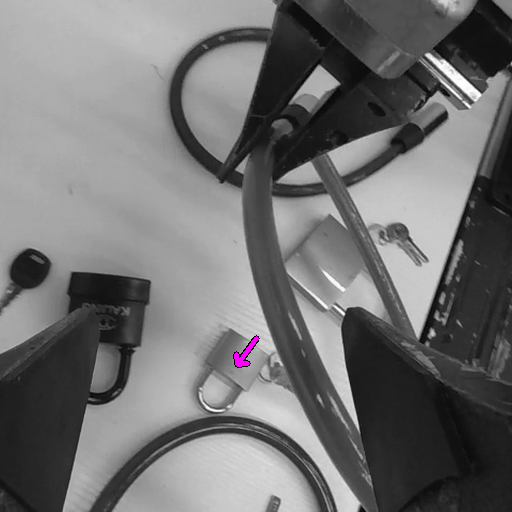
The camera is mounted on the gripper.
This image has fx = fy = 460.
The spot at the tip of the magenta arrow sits 0.195m from the gripper's fingertips.
